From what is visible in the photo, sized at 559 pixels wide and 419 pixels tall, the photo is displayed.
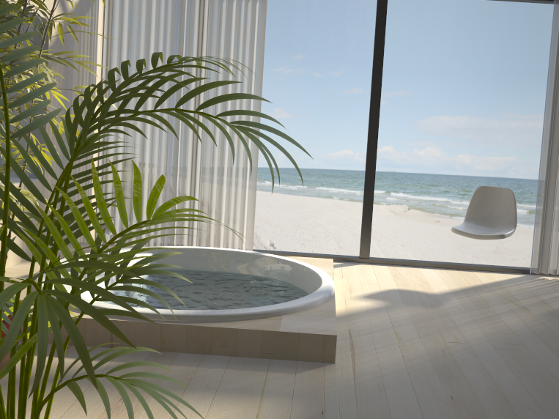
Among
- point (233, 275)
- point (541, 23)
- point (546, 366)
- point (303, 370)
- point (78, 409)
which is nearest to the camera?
point (78, 409)

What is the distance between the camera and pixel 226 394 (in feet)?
8.07

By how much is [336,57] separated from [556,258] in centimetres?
1082

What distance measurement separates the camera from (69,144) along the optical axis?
4.22 ft

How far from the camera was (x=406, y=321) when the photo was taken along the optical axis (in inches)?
137

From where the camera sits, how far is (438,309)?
3.77 metres

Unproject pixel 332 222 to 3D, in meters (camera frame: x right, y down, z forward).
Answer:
(1.27, 0.30, 15.30)

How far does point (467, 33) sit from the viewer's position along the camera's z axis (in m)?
14.4

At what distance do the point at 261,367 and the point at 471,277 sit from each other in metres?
2.41

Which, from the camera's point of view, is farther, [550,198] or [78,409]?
[550,198]

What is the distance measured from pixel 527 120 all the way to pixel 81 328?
13.3m

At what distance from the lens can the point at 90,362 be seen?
103cm

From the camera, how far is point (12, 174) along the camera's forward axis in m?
3.76

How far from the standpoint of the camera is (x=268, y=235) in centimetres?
1528

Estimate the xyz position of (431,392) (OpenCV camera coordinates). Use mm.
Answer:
(598, 719, 2564)

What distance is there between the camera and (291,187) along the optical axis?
15.2m

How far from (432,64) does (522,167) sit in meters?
3.10

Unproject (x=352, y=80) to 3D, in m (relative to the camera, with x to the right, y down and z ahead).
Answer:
(1.68, -3.00, 14.86)

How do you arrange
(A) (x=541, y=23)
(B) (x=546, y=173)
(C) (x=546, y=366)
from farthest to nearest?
(A) (x=541, y=23) > (B) (x=546, y=173) > (C) (x=546, y=366)

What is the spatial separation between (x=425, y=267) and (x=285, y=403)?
9.07 ft

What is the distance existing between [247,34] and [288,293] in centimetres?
198

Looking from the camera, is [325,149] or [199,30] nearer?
[199,30]
